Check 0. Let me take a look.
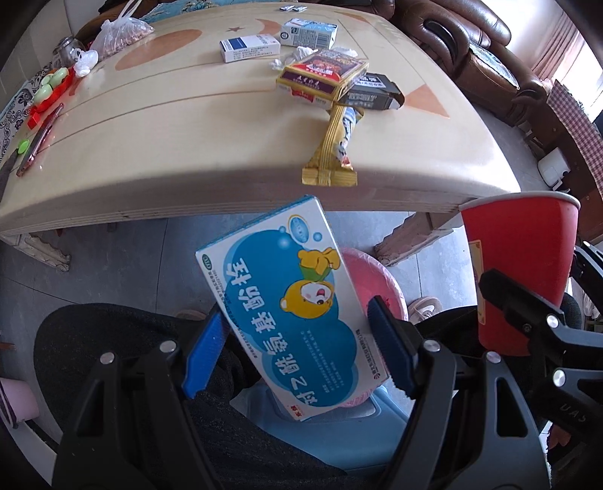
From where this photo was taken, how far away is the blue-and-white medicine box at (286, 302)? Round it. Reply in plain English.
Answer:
The blue-and-white medicine box at (286, 302) lies at roughly 10 centimetres from the camera.
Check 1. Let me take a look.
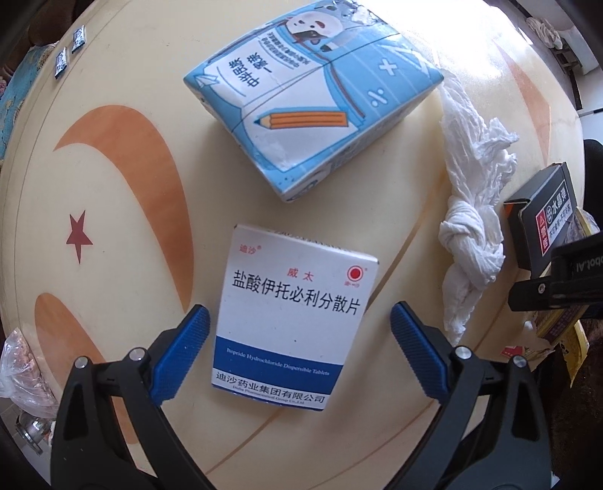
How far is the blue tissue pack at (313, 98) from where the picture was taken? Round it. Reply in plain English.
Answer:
The distance from the camera to the blue tissue pack at (313, 98) is 6 centimetres.
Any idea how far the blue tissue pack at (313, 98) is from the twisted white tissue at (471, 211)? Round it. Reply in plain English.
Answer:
The blue tissue pack at (313, 98) and the twisted white tissue at (471, 211) sit about 9 centimetres from each other.
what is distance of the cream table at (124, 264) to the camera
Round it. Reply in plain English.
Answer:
The range from the camera to the cream table at (124, 264) is 11 centimetres.
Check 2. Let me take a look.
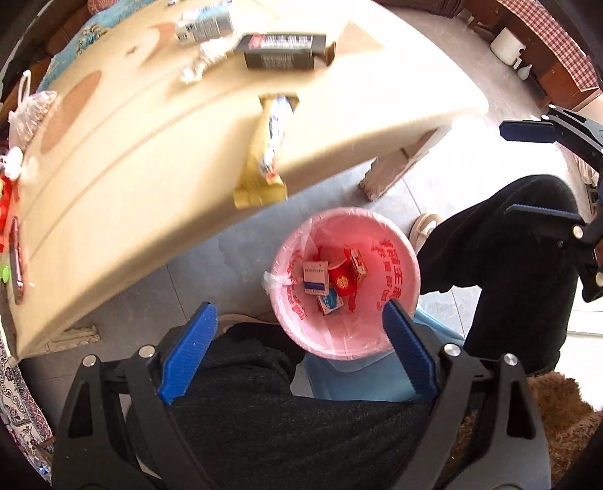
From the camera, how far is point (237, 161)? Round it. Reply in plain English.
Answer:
Point (237, 161) sits 19 centimetres from the camera.
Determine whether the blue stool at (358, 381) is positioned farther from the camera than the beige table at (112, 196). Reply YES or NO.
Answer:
YES.
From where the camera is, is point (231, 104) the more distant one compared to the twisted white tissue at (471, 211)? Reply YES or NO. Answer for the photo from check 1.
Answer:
NO.
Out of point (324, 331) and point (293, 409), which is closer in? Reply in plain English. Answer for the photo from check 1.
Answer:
Out of point (324, 331) and point (293, 409), closest to the camera is point (324, 331).
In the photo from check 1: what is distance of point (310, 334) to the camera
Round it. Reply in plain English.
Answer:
In camera coordinates, point (310, 334) has a depth of 9 centimetres.
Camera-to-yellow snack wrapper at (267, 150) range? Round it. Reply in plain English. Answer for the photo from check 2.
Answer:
From the lens, the yellow snack wrapper at (267, 150) is about 15 centimetres away.
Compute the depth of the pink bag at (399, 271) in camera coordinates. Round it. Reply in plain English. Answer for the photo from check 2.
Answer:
Along the camera's viewing axis, the pink bag at (399, 271) is 42 centimetres out.
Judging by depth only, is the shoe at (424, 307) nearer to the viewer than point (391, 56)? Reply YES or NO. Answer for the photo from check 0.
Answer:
NO.
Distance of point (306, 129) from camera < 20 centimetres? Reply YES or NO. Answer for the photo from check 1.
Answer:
YES.
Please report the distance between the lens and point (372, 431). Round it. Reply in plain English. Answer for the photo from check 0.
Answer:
The distance between the camera and point (372, 431) comes out to 29 centimetres.
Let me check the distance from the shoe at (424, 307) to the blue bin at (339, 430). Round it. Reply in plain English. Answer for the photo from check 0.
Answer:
The shoe at (424, 307) and the blue bin at (339, 430) are 40 centimetres apart.
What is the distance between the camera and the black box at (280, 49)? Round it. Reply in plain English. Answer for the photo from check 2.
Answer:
The camera depth at the black box at (280, 49) is 18 centimetres.
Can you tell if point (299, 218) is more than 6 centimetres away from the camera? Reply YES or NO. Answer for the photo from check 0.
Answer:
YES.
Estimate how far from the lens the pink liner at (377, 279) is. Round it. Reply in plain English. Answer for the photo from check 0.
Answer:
The pink liner at (377, 279) appears at a camera distance of 39 centimetres.
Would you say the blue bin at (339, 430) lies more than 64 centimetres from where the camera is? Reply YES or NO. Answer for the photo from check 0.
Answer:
NO.
